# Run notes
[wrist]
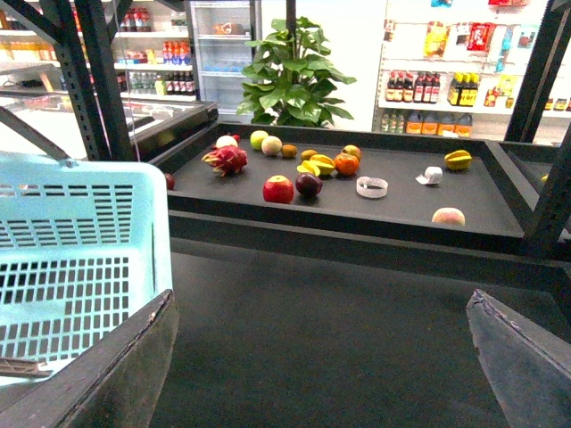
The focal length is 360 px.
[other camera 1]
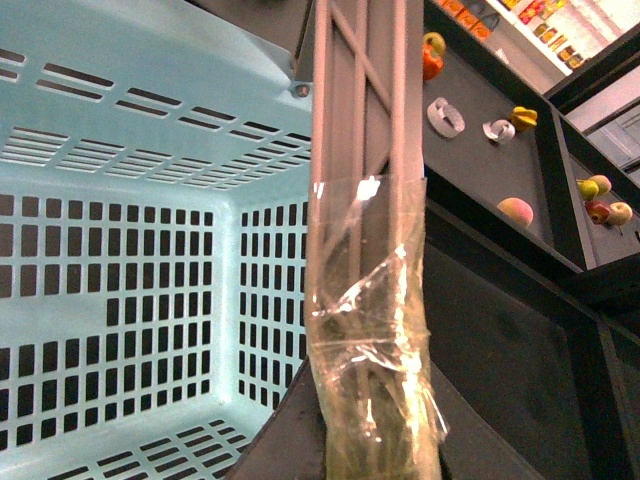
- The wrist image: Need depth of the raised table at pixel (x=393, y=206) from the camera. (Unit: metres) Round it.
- ~1.03 metres
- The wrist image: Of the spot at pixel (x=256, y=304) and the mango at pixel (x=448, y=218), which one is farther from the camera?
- the mango at pixel (x=448, y=218)
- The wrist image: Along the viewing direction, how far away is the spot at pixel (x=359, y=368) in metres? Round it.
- ~0.58 metres
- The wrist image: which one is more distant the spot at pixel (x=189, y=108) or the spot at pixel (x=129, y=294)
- the spot at pixel (x=189, y=108)
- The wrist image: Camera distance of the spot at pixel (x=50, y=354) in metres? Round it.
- ~0.45 metres
